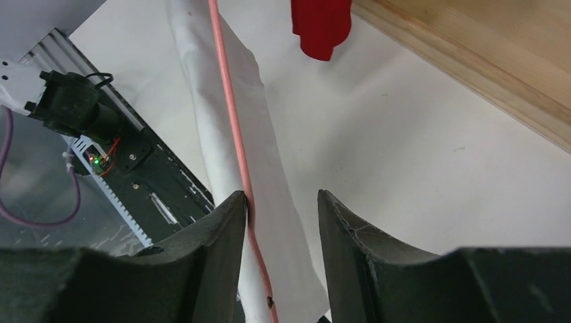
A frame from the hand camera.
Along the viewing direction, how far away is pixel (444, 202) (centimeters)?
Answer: 40.9
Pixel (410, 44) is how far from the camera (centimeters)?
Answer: 46.4
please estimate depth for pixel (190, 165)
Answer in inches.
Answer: 19.6
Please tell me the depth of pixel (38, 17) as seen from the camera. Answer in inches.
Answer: 24.2
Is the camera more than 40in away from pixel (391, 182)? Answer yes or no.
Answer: No.
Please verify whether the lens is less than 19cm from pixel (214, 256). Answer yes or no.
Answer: Yes.
